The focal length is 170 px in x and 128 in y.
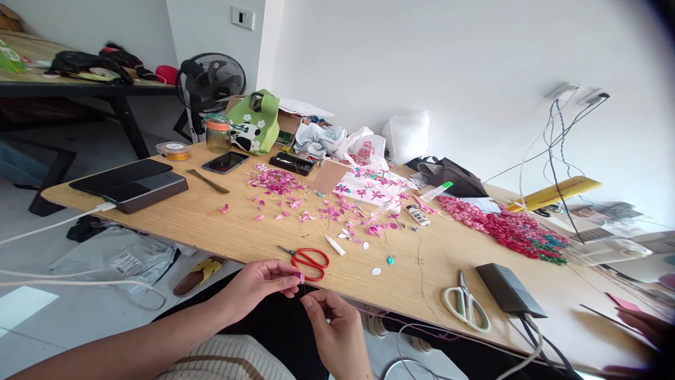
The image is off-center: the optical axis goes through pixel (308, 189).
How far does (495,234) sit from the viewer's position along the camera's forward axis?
0.659m

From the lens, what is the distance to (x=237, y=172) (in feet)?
1.754

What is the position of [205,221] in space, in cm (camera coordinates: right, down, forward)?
(-22.7, 9.3, 36.5)

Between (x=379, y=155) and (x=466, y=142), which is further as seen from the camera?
(x=466, y=142)

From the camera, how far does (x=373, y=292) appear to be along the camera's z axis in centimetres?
33.3

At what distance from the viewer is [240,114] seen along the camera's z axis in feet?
2.010

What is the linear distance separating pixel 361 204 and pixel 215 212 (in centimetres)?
44.8

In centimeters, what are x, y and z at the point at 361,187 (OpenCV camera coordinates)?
(19.4, -1.0, 59.7)

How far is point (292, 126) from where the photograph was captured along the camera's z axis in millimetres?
729

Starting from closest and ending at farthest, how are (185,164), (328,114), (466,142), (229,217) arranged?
(229,217) < (185,164) < (328,114) < (466,142)

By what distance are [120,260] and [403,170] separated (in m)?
1.677

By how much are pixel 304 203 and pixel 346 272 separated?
0.249 metres

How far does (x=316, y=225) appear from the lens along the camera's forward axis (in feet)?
1.440

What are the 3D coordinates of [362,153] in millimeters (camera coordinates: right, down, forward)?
(284, -251, 869)

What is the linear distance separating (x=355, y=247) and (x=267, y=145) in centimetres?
55.4

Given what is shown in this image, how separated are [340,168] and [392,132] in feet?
2.676

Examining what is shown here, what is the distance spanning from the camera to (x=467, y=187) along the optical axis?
2.634ft

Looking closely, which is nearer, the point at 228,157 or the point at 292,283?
the point at 292,283

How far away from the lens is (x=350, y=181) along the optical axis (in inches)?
24.22

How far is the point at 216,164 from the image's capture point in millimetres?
667

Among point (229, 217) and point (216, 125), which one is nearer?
point (229, 217)

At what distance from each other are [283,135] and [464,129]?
1.446 meters

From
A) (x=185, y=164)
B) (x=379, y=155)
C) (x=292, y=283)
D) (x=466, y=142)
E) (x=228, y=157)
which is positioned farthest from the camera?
(x=466, y=142)
